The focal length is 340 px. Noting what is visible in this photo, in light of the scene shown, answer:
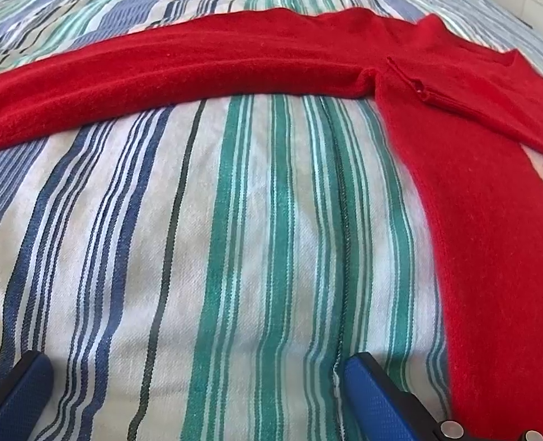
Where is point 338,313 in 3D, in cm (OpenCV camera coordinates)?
(2.1, 2.7, 10.1)

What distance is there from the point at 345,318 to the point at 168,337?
0.174ft

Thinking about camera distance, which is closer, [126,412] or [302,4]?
[126,412]

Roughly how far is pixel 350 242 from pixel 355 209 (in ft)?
0.050

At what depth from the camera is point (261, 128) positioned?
0.148 m

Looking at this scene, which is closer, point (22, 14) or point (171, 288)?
point (171, 288)

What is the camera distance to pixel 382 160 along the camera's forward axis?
14.6 centimetres

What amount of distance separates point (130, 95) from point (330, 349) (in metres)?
0.140

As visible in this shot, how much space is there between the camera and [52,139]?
0.136 m

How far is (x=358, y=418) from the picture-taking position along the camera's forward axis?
8.4 centimetres

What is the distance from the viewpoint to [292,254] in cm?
11.2

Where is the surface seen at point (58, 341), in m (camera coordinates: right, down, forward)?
(-0.063, 0.036, 0.084)

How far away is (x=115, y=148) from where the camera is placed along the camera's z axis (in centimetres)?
13.4

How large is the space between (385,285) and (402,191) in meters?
0.046

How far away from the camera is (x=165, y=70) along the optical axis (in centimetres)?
15.7

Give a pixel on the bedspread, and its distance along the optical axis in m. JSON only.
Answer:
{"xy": [179, 244], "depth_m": 0.109}

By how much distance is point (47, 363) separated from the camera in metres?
0.077

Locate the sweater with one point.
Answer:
(510,244)

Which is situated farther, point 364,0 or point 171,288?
point 364,0
